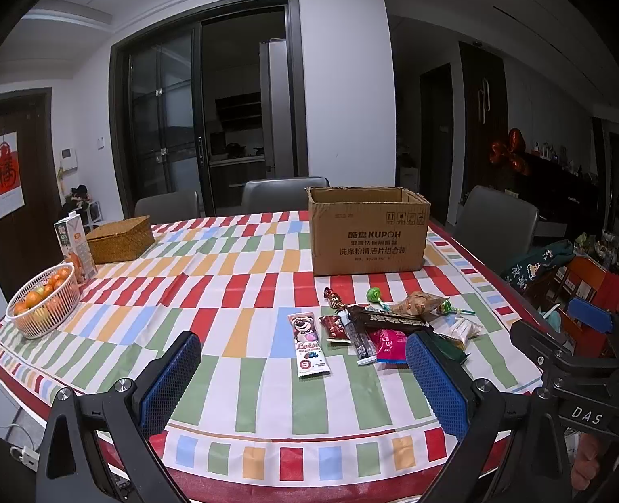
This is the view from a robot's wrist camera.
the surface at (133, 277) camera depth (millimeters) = 515
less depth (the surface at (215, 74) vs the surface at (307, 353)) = surface at (307, 353)
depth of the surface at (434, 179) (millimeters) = 3078
